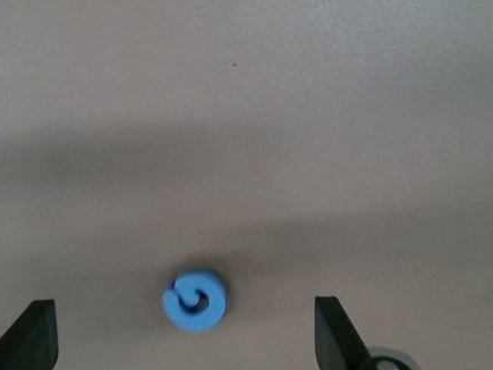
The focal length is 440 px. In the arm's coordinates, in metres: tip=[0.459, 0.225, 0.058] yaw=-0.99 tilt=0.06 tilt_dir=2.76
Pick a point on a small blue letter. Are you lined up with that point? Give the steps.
Small blue letter: pixel (194, 299)
Going straight down, the gripper lands at: (199, 241)
Gap right in the image ≈ -0.002 m
Gap up in the image ≈ -0.029 m
Image right, in the arm's axes = (cos(yaw), sin(yaw)) = (cos(-0.99), sin(-0.99)) = (0.549, -0.836)
Image up, in the arm's axes = (-sin(yaw), cos(yaw)) = (0.836, 0.549)
Move = gap right × image right + gap up × image up = -0.002 × (0.549, -0.836) + (-0.029) × (0.836, 0.549) = (-0.025, -0.014) m
Goal = tip + move = (0.459, 0.225) + (-0.025, -0.014) = (0.434, 0.211) m
Distance to move = √((-0.025)² + (-0.014)²) = 0.029 m
Lined up (within 0.02 m)? 0.029 ≥ 0.02, so no
